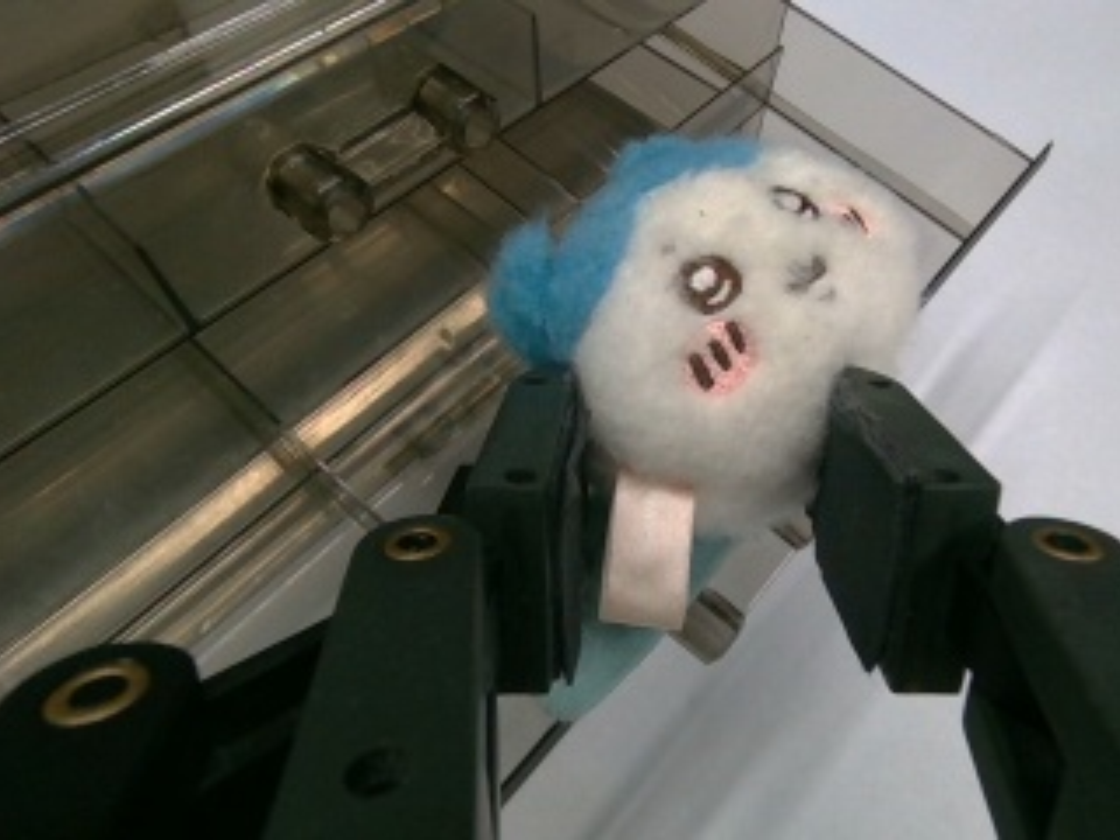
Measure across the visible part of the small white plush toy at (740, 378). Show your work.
True size ≈ 5.2 cm
Edge pixels: (654, 140), (790, 515)
Apparent size = √((790 − 654)² + (515 − 140)²) = 399 px
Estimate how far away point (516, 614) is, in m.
0.07
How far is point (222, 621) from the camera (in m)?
0.16
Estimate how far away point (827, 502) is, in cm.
8.9
